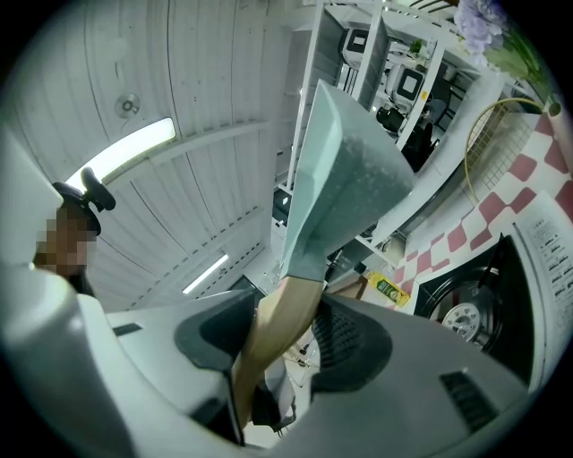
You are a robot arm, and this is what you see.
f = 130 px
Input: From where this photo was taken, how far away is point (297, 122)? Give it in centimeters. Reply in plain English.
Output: The z-distance from the camera to point (297, 122) is 107.1 cm.
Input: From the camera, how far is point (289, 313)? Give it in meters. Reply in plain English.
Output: Point (289, 313) sits 0.076 m from the camera.
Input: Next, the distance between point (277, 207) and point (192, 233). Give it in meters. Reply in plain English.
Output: The distance of point (277, 207) from point (192, 233) is about 4.181 m.
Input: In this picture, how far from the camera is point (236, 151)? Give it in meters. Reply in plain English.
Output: The distance between the lens and point (236, 151) is 1.915 m.
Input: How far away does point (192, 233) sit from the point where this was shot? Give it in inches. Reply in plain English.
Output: The z-distance from the camera to point (192, 233) is 83.5 in.
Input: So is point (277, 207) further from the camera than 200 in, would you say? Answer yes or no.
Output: Yes
